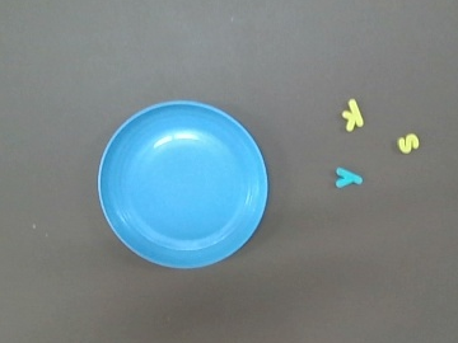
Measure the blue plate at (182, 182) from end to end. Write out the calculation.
Actual size ≈ 19.7 cm
Opposite edges: (123, 124), (242, 244)
Size in pixels = sqrt((242 - 123)^2 + (244 - 124)^2) = 169 px
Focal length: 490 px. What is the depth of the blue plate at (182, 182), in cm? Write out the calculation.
Distance = focal length * actual size / size in pixels = 490 * 19.7 / 169 = 57.1 cm
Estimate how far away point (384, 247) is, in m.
0.635
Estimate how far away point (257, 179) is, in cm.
58.7
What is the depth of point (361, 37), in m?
0.579
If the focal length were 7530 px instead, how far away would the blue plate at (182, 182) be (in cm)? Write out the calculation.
Distance = focal length * actual size / size in pixels = 7530 * 19.7 / 169 = 877.8 cm
